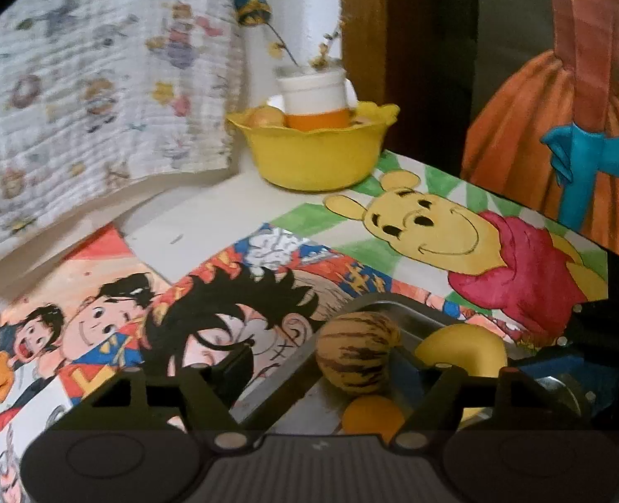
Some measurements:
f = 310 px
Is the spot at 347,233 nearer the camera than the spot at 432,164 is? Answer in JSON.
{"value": true}
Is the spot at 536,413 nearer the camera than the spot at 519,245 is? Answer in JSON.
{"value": true}
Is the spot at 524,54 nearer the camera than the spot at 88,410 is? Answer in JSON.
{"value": false}
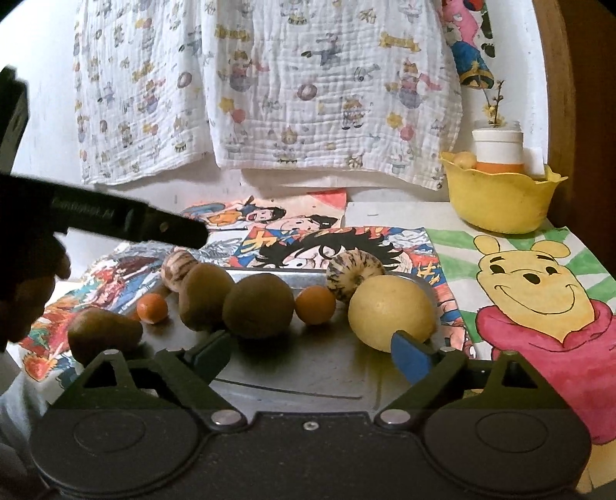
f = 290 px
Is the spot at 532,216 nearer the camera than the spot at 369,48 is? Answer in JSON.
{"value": true}
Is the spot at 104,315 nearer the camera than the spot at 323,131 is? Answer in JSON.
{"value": true}
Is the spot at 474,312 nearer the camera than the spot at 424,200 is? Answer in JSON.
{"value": true}
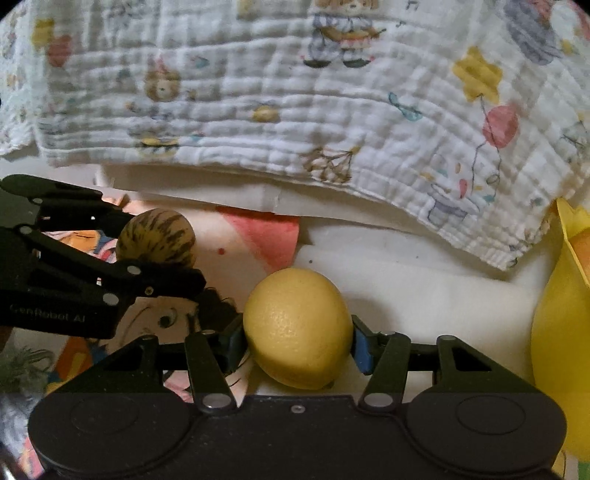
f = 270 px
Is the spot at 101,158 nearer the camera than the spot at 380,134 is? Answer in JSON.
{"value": false}
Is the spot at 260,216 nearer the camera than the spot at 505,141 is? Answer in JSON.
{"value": false}
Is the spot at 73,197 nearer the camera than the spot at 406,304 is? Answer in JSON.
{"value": true}
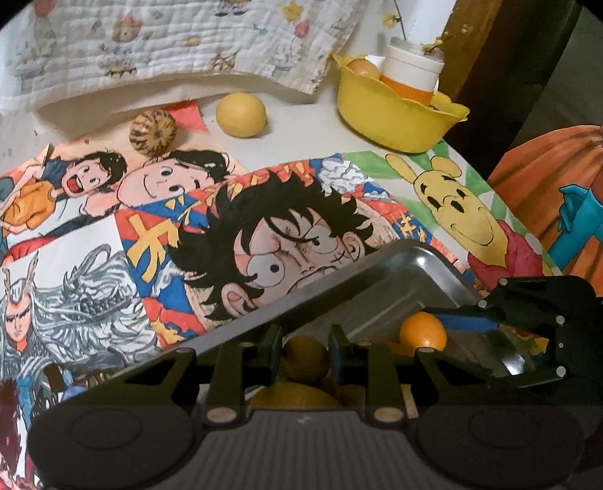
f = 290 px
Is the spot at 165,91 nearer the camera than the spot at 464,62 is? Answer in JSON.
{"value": true}
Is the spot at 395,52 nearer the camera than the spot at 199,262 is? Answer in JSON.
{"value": false}
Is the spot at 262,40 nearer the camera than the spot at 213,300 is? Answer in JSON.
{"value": false}
